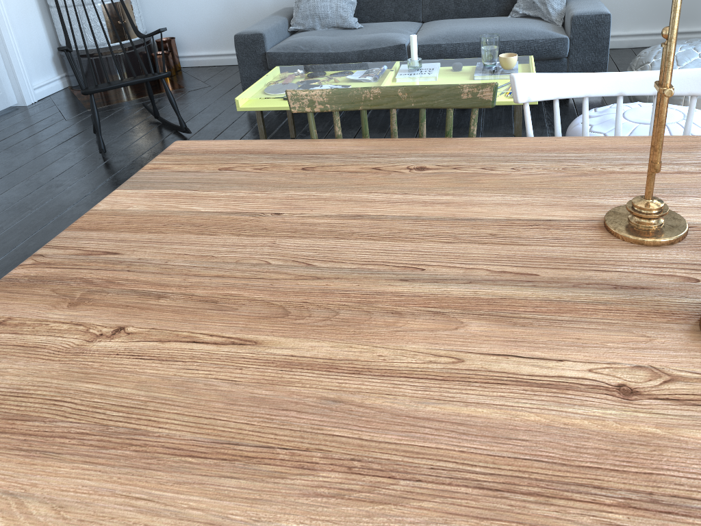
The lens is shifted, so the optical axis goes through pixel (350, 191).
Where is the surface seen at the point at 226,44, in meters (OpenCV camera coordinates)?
(-1.09, -1.29, 5.32)

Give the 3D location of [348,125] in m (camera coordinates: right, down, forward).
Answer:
(-0.01, -0.39, 3.60)

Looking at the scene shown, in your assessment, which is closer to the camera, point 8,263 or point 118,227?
point 118,227

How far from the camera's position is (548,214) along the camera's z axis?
96cm

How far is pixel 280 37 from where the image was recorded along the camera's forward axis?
4280 millimetres

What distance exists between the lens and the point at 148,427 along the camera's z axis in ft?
2.08

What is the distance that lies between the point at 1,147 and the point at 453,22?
309cm

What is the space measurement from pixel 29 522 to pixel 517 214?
0.75 m

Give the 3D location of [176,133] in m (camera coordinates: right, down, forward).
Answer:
(-1.09, -0.36, 3.79)

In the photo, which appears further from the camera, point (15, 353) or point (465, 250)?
point (465, 250)

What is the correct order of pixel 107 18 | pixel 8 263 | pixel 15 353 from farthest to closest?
pixel 107 18
pixel 8 263
pixel 15 353

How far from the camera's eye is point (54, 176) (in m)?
3.32

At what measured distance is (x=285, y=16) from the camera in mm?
4468

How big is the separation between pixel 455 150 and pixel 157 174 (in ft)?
2.06

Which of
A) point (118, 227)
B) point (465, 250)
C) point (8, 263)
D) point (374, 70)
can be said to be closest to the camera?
point (465, 250)

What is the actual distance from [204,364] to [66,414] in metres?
0.15

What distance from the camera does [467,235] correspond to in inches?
36.5

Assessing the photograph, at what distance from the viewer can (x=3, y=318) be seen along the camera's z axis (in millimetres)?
848

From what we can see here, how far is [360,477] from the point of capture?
1.81 ft

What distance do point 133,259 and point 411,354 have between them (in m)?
0.50

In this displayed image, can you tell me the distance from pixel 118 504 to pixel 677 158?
3.38ft

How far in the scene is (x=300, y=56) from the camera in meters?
3.97
